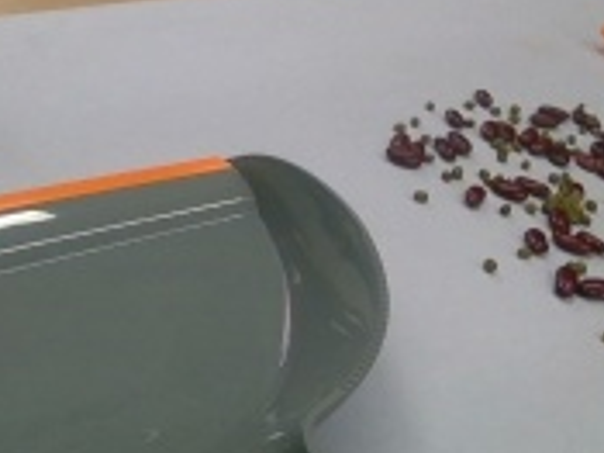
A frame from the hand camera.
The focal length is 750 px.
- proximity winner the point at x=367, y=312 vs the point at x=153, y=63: point at x=367, y=312
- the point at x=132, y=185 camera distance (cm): 27.9
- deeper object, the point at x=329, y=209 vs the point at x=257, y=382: point at x=329, y=209
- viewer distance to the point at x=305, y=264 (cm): 24.9
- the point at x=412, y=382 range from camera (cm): 23.1
